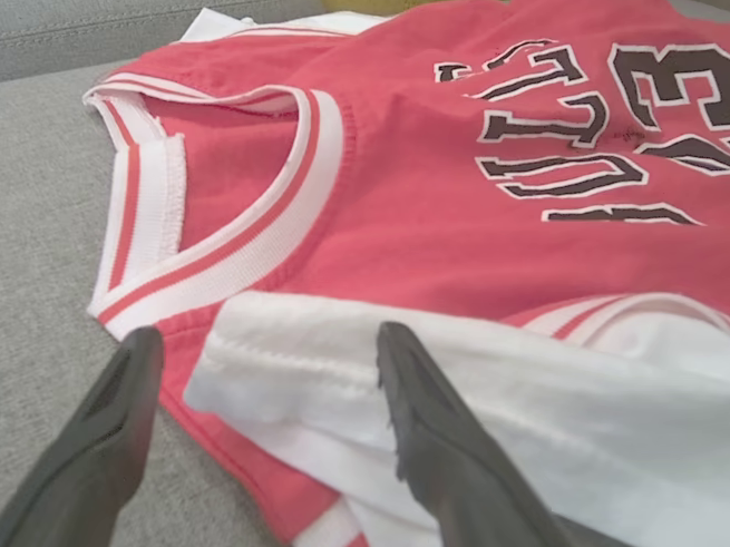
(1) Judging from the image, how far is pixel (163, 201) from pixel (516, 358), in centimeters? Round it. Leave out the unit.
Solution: 11
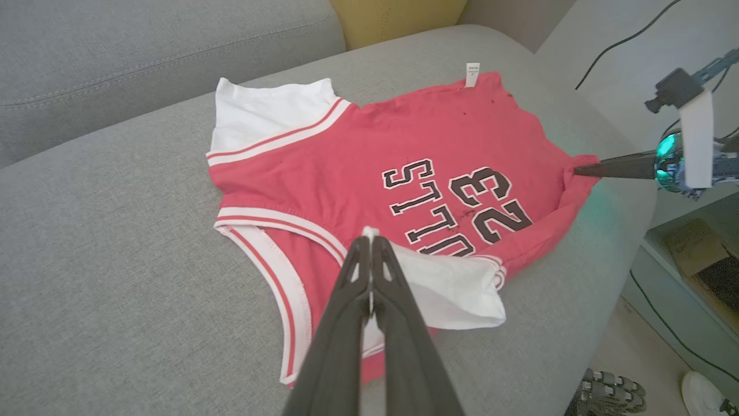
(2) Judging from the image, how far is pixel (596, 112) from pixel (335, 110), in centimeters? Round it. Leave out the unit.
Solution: 52
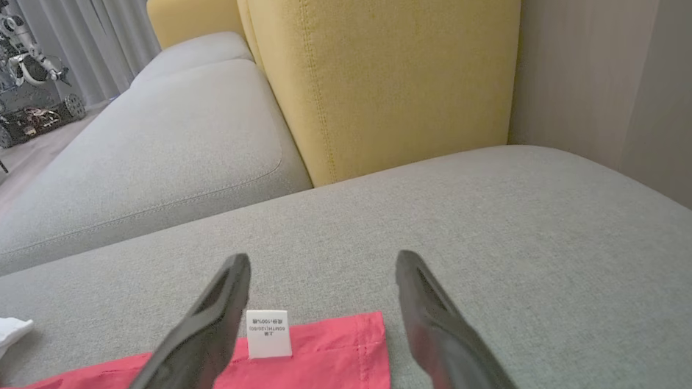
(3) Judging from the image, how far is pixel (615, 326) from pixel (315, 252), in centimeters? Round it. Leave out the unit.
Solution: 21
